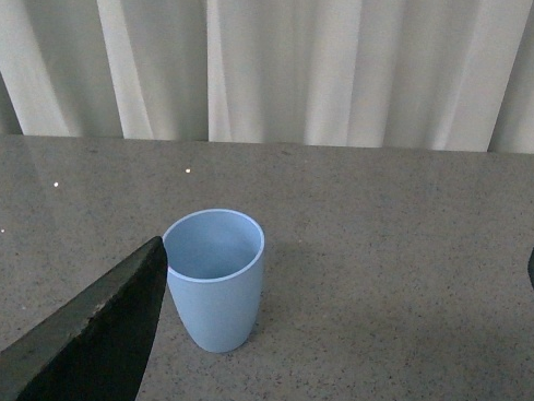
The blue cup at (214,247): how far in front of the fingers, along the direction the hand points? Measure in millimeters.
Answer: Roughly 223 mm.
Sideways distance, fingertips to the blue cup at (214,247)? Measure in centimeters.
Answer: Left by 8.8 cm.
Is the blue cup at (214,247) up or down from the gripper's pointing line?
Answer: Down.
